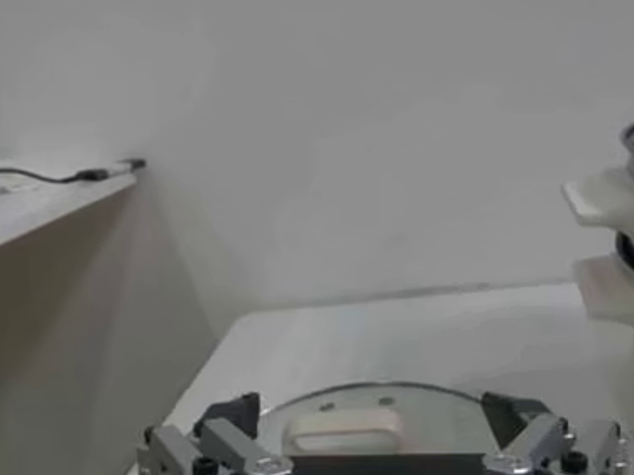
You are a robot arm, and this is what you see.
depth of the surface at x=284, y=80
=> 653 mm
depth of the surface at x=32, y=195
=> 637 mm
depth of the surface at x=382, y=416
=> 359 mm
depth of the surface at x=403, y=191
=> 666 mm
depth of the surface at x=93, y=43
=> 683 mm
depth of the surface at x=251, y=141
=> 682 mm
